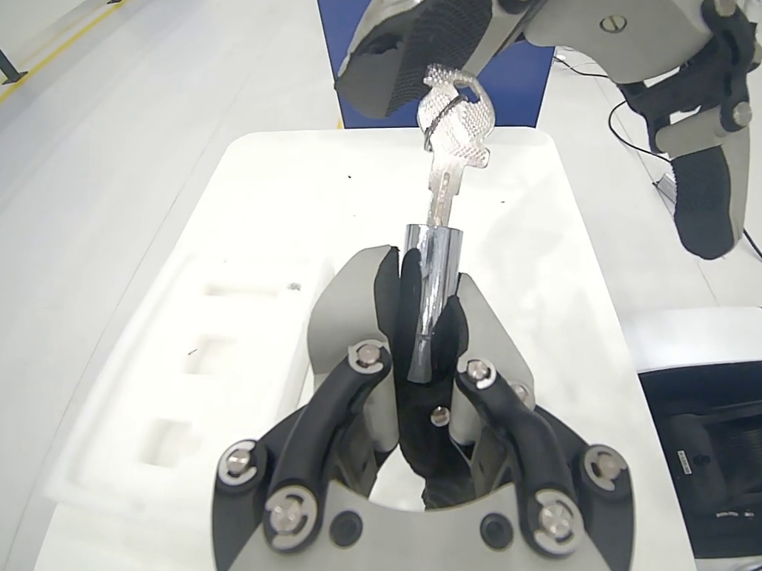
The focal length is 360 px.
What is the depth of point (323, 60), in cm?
212.5
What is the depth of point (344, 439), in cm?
7.6
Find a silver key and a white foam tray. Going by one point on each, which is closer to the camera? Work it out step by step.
Silver key: pixel (455, 123), depth ≈ 11.0 cm
White foam tray: pixel (208, 362), depth ≈ 37.5 cm
Comparison: 11.0 < 37.5
Closer: silver key
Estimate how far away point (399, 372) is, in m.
0.109
